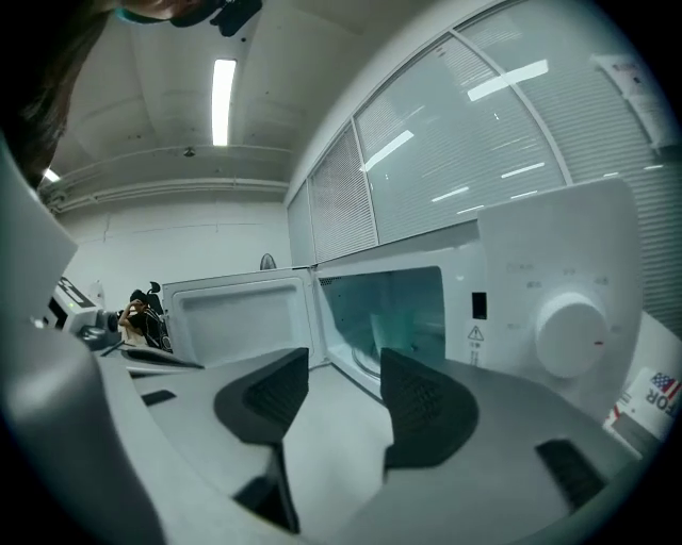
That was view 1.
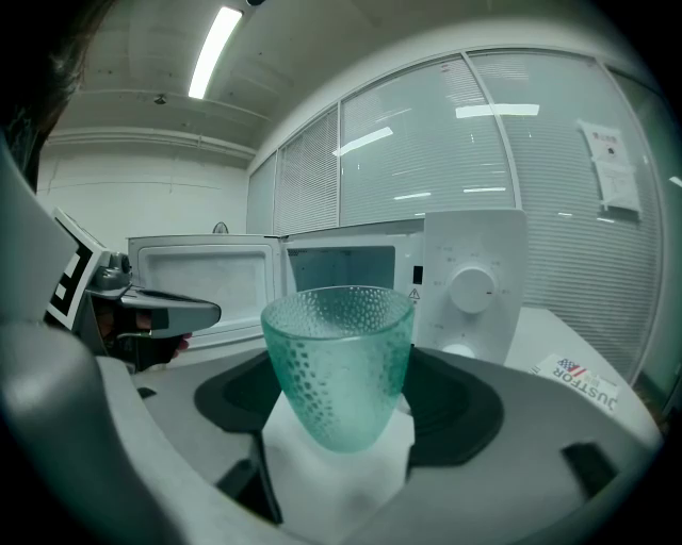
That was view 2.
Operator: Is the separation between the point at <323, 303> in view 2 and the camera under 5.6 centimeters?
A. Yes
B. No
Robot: B. No
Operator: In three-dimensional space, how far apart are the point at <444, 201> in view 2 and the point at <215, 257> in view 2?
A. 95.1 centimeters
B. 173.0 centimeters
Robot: A. 95.1 centimeters
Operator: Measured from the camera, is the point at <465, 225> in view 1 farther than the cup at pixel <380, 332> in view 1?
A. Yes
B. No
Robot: B. No
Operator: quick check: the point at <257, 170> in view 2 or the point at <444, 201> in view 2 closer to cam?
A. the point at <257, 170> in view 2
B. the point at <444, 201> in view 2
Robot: B. the point at <444, 201> in view 2
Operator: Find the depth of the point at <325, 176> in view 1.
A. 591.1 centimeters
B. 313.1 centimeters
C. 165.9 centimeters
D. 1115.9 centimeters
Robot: C. 165.9 centimeters
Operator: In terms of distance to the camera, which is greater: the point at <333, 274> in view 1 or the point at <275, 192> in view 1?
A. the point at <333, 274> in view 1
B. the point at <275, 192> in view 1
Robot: B. the point at <275, 192> in view 1
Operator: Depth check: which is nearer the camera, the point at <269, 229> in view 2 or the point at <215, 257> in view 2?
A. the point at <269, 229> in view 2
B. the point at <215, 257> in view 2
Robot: B. the point at <215, 257> in view 2
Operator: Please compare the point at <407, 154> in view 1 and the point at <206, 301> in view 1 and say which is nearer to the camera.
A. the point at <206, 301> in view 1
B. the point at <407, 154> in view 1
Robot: A. the point at <206, 301> in view 1
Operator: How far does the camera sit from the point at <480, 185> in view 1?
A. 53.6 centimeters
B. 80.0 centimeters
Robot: A. 53.6 centimeters
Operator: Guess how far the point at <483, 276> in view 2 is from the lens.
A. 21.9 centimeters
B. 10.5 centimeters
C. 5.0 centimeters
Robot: B. 10.5 centimeters
